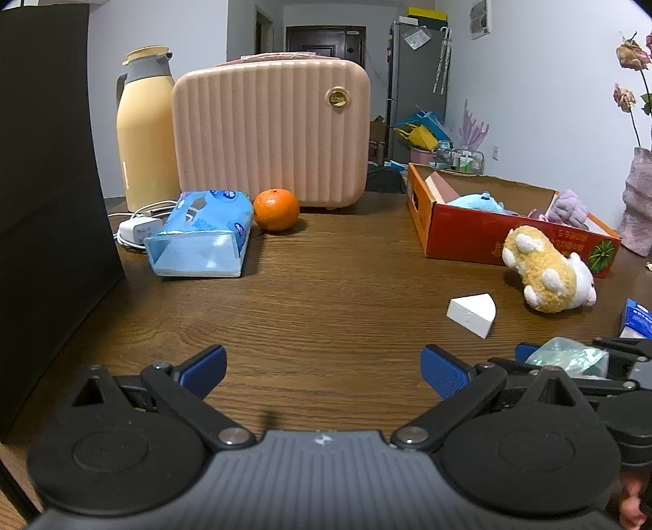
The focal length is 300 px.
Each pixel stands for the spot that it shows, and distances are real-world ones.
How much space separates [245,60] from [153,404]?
1.692 feet

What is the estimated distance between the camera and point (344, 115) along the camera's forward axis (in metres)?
0.380

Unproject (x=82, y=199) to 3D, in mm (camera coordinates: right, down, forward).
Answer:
(-236, -71, 221)

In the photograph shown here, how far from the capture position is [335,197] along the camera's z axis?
44.7 centimetres

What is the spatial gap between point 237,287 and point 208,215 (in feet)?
0.275

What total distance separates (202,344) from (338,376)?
112mm

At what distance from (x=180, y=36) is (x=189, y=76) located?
2.539 m

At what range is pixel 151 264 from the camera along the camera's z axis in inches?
11.41

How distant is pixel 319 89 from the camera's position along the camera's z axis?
1.185 feet

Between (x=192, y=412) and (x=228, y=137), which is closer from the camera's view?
(x=192, y=412)

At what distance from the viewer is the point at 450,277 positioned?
0.321 m

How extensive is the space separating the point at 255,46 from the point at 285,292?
3442 mm

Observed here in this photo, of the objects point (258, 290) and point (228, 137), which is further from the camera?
point (228, 137)

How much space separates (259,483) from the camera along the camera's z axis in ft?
0.146

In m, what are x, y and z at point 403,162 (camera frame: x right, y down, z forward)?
(0.770, -1.077, 2.789)

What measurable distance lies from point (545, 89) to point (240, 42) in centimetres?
254.7

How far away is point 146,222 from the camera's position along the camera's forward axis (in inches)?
13.88

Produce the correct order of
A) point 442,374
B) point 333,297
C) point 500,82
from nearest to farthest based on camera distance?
point 442,374 → point 333,297 → point 500,82

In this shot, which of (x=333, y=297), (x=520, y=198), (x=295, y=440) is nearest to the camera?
(x=295, y=440)

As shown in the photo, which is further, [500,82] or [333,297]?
[500,82]

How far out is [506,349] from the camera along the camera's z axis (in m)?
0.225

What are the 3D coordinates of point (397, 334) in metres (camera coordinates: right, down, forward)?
(0.061, 0.051, 0.246)

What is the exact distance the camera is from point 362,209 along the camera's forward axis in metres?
0.485
